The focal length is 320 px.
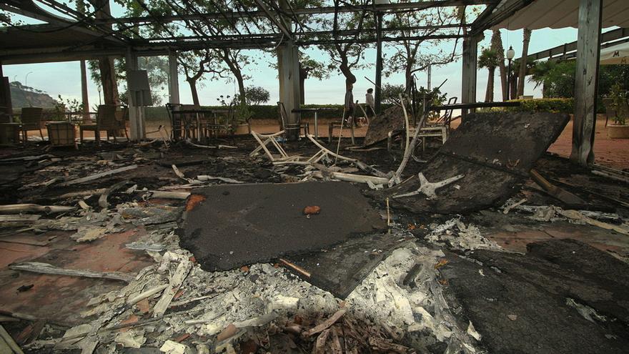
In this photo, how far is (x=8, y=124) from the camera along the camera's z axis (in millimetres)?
10445

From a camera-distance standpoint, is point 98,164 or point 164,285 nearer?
point 164,285

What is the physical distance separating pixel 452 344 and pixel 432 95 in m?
5.39

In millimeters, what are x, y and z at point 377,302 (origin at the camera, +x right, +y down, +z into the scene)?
(352, 700, 1797)

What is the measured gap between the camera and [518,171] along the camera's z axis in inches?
120

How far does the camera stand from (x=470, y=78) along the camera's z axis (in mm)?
10211

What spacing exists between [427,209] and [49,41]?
13599 mm

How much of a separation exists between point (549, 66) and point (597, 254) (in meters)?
29.2

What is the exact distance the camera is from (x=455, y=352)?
143 cm

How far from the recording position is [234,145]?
9.95 m

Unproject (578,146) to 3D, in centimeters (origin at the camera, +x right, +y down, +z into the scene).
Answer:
(424, -48, 518)

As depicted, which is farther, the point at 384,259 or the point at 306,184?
the point at 306,184

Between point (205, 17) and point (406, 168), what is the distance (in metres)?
6.67

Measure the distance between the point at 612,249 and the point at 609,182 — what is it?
250 cm

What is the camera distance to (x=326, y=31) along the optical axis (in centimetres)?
1028

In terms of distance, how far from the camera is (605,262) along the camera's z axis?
2.05m

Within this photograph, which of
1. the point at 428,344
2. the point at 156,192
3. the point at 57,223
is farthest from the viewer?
the point at 156,192

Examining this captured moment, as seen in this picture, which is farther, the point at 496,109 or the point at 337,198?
the point at 496,109

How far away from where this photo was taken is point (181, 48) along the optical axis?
1111 centimetres

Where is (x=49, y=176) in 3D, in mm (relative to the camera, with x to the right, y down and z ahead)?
(-4488, -12, 5477)

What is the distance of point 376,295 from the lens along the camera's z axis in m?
1.86

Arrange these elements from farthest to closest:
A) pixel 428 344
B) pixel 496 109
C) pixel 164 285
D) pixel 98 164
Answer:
pixel 496 109
pixel 98 164
pixel 164 285
pixel 428 344

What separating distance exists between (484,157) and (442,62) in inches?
741
